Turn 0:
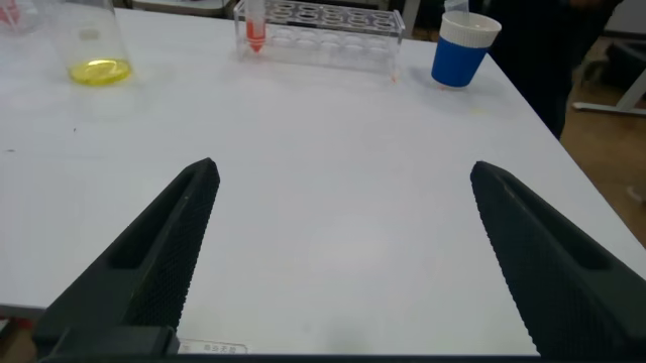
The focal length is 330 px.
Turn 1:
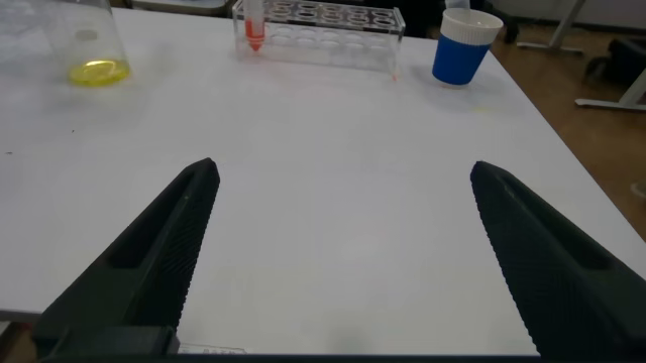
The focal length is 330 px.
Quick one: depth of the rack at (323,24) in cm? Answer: roughly 48.0 centimeters
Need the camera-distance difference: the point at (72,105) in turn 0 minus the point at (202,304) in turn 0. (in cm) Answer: roughly 15.3 centimeters
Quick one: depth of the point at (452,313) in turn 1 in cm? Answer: roughly 23.5 centimeters
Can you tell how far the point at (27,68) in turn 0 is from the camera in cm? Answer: roughly 42.8 centimeters
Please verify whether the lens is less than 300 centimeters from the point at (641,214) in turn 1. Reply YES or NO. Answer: YES
